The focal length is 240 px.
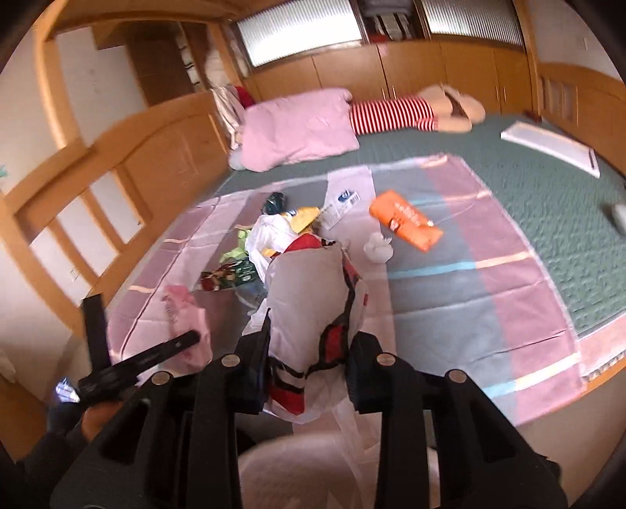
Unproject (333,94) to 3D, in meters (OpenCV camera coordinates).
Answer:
(0.112, -0.766, 0.971)

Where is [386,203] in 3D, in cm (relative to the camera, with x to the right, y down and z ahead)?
(14.8, -9.8, 44.4)

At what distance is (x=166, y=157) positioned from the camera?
0.756 metres

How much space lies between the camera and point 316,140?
883 mm

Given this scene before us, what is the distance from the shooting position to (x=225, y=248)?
0.588 metres

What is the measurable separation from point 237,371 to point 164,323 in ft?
1.572

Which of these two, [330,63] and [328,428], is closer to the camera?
[328,428]

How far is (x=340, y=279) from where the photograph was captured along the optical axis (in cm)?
10.7

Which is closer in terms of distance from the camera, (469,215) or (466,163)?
(469,215)

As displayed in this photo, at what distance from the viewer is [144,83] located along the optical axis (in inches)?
61.51

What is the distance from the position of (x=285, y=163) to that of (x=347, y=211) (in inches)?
20.59

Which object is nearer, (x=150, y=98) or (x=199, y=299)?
(x=199, y=299)

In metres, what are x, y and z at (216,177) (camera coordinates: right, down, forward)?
(-0.448, -0.365, 1.054)

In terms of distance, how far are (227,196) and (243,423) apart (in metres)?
0.791

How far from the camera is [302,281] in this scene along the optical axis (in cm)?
10.5

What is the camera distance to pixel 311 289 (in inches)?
4.08

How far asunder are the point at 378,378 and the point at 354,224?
17.96 inches

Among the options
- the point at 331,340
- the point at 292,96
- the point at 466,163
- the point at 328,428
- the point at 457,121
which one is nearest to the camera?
the point at 331,340

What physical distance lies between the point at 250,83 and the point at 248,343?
165.9 centimetres

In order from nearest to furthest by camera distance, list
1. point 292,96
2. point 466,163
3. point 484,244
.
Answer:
1. point 484,244
2. point 466,163
3. point 292,96

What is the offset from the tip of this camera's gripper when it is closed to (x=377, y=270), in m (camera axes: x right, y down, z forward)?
(0.113, -0.009, 0.266)

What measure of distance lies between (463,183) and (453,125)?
21.57 inches

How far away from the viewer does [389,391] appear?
0.208 feet

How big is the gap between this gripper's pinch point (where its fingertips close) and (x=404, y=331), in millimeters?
222

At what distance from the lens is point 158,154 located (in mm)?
711

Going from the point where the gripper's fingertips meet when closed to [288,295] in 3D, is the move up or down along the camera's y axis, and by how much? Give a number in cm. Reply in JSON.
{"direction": "up", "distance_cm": 1.9}

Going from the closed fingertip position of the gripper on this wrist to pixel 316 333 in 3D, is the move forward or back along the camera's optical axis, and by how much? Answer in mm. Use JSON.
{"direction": "back", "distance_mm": 34}
